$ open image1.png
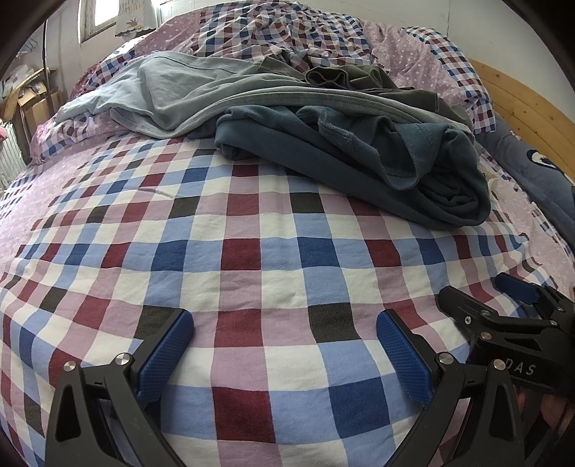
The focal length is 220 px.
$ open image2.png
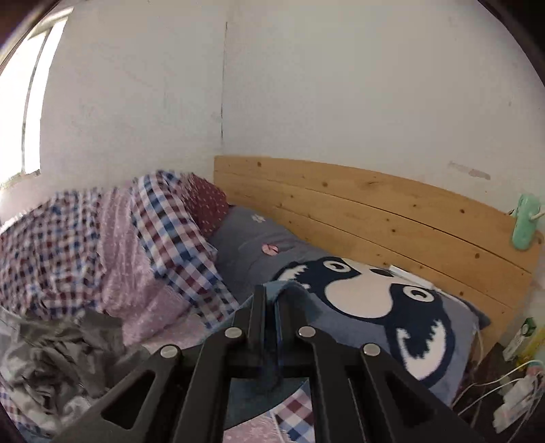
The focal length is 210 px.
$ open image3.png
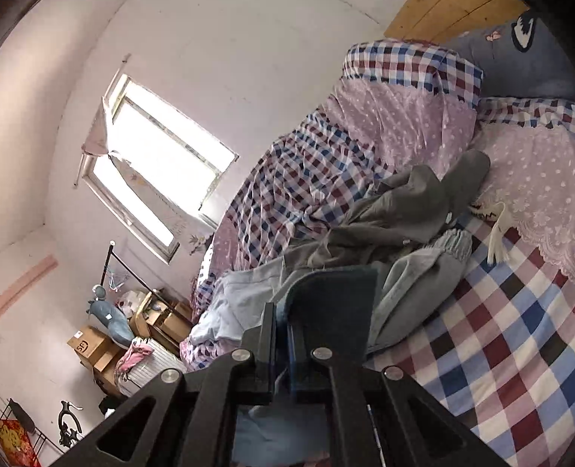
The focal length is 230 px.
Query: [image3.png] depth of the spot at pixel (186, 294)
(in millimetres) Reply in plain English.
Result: 1622 mm.
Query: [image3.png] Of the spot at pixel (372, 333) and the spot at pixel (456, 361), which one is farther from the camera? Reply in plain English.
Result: the spot at pixel (372, 333)
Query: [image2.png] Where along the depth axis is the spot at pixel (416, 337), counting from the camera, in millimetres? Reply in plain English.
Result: 238 mm.
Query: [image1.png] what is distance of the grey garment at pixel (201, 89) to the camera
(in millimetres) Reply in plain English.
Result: The grey garment at pixel (201, 89) sits about 276 mm away.
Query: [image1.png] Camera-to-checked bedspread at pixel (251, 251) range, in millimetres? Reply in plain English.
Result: It's 138 mm away.
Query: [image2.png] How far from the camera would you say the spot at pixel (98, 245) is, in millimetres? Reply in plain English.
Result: Maybe 553 mm.
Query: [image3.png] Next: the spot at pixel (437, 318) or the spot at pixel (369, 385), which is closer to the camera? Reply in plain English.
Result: Looks like the spot at pixel (369, 385).
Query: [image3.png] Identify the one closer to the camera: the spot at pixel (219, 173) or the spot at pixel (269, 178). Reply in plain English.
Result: The spot at pixel (269, 178) is the nearer one.
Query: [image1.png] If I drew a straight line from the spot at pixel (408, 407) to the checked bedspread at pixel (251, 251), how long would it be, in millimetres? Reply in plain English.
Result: That's roughly 123 mm.
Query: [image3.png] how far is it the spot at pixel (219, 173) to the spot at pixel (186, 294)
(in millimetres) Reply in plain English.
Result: Looks like 948 mm.
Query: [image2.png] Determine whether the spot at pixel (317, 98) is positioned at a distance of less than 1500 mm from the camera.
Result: Yes.
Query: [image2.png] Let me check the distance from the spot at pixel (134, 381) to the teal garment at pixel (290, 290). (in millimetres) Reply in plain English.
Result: 90 mm or so.
